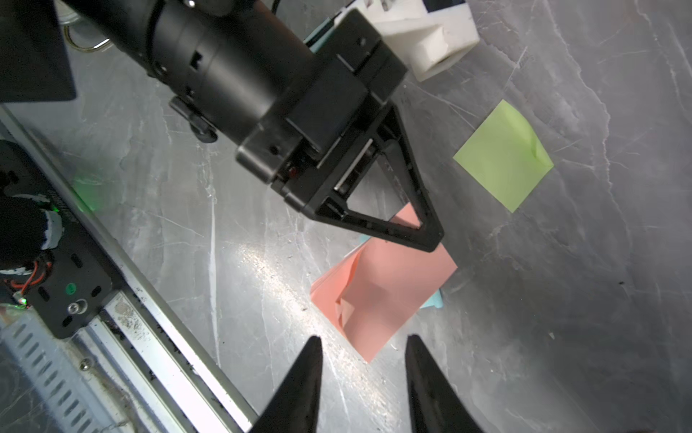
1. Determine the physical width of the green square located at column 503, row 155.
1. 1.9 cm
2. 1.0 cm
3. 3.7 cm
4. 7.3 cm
4.
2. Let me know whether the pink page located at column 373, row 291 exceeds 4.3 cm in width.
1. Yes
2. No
1.
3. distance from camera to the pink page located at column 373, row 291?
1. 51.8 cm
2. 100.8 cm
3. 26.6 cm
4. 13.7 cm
4.
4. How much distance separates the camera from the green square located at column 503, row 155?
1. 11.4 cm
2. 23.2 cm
2.
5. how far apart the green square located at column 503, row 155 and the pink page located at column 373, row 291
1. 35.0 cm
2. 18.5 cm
2.
